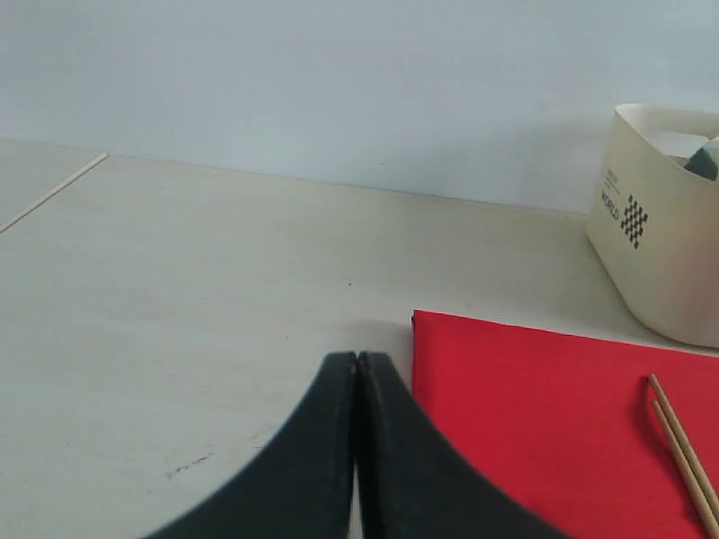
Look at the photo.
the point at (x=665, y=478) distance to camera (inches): 10.8
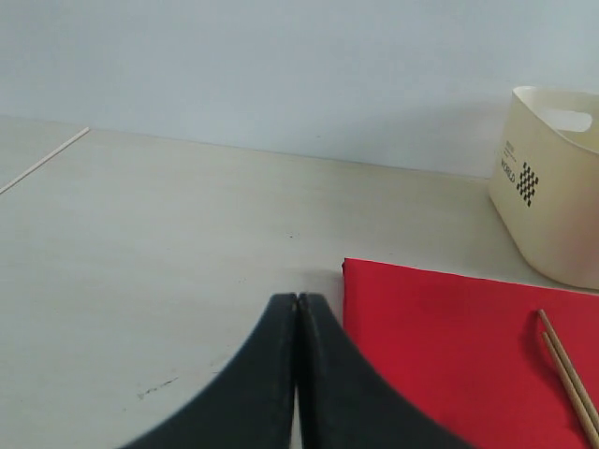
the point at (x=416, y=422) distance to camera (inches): 2.6
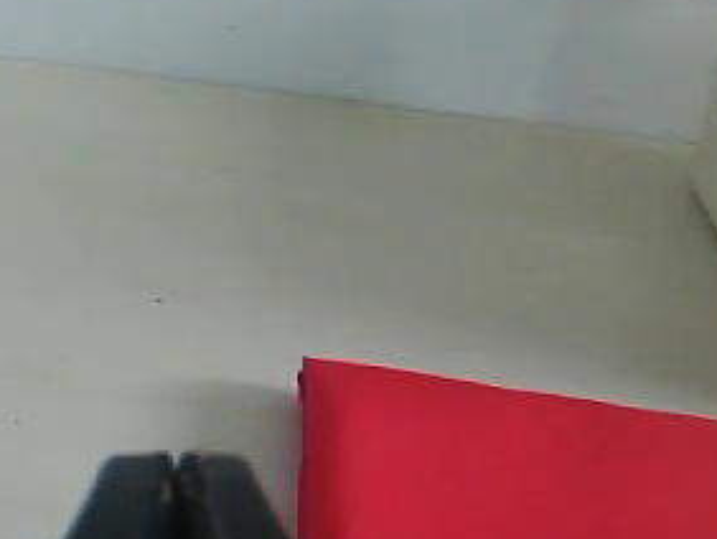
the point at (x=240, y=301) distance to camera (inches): 19.9
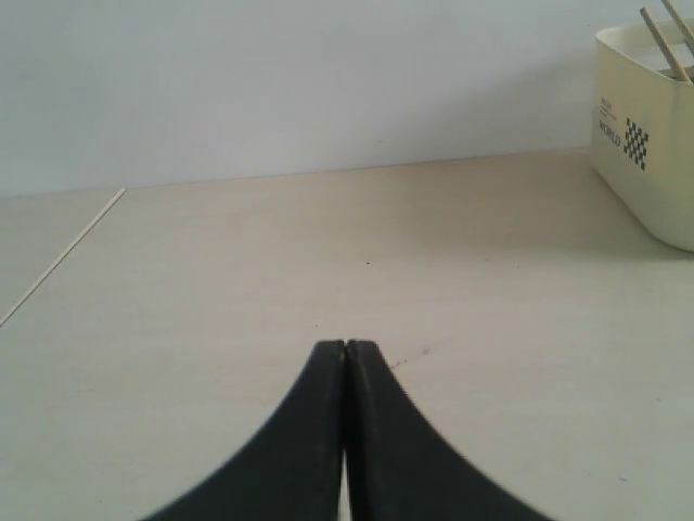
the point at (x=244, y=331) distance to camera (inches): 17.1
